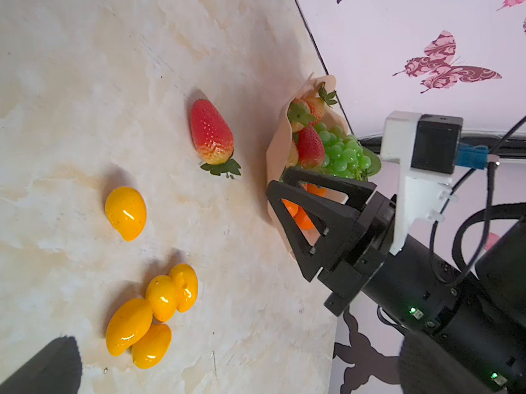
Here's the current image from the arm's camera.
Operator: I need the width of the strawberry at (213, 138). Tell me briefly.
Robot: Somewhere near 3.8 centimeters.
